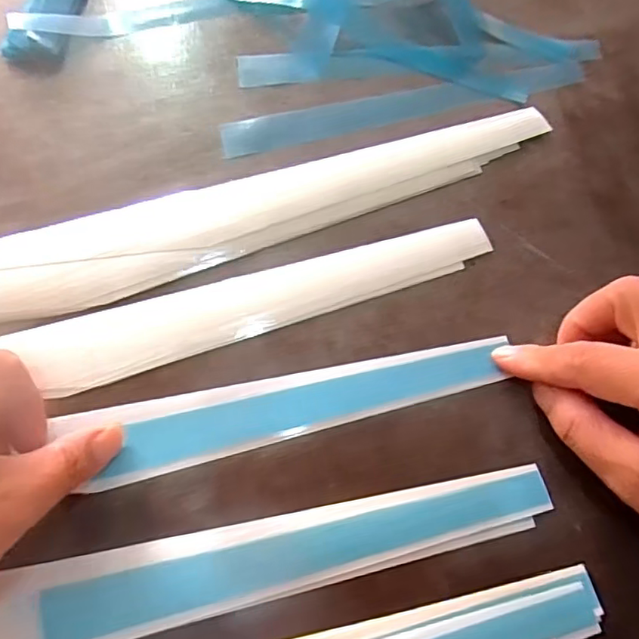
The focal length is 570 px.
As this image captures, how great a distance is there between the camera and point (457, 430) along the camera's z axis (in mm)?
258

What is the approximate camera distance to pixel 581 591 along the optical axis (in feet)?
0.77

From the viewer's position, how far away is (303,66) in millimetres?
327

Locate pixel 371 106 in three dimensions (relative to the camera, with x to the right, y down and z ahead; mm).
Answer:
(29, -119, 318)

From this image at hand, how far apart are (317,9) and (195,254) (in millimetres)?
173

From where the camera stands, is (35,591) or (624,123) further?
(624,123)

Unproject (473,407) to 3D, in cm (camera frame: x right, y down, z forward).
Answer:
(7.1, 4.1, 26.2)

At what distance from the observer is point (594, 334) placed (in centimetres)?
24.7

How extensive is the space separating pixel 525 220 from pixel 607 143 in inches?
2.94

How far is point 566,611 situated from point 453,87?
268mm

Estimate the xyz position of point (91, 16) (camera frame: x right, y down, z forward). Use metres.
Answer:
(-0.132, -0.176, 0.328)

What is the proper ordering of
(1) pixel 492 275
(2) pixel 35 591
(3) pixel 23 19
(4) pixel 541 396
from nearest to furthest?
(2) pixel 35 591 < (4) pixel 541 396 < (1) pixel 492 275 < (3) pixel 23 19

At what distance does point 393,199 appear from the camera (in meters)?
0.29

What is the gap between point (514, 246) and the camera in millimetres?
288

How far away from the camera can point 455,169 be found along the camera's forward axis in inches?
11.69

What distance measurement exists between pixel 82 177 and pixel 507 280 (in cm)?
22.4

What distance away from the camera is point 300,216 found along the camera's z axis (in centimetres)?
28.6

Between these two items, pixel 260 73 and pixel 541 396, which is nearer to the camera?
pixel 541 396

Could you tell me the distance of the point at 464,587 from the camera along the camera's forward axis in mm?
236

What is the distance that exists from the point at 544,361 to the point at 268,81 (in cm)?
21.3

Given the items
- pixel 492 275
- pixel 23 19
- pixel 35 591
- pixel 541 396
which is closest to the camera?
pixel 35 591

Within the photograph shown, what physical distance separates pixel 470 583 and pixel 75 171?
274mm

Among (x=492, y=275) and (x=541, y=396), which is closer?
(x=541, y=396)
